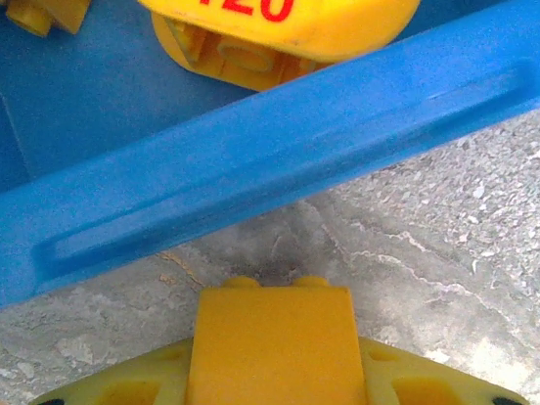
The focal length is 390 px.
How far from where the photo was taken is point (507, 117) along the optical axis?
5.9 cm

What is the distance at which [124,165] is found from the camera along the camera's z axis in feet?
0.174

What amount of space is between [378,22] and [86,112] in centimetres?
7.9

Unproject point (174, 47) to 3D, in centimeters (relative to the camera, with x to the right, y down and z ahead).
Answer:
(-2.5, -4.1, 10.2)

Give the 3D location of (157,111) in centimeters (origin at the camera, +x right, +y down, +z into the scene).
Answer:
(-3.1, -2.5, 10.7)

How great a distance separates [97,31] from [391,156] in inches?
3.41

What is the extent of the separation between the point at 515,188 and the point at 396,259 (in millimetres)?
39

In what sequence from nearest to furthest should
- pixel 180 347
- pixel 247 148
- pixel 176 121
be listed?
pixel 247 148 < pixel 180 347 < pixel 176 121

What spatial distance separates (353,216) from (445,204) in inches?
1.04

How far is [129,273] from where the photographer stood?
4.26 inches

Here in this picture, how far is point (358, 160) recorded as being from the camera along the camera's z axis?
7.8 cm

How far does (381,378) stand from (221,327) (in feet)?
0.102

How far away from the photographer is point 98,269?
61 millimetres

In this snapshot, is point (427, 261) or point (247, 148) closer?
point (247, 148)

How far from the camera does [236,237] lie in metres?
0.108

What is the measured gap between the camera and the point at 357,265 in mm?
108

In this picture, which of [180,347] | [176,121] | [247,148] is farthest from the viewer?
[176,121]

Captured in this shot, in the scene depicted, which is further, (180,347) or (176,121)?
(176,121)

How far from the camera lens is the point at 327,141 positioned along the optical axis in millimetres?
54

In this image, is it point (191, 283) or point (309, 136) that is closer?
point (309, 136)

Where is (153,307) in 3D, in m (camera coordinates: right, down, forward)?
(-0.033, 0.030, 0.108)

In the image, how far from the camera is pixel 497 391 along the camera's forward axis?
63 mm

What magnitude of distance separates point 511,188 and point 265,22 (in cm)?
8.3
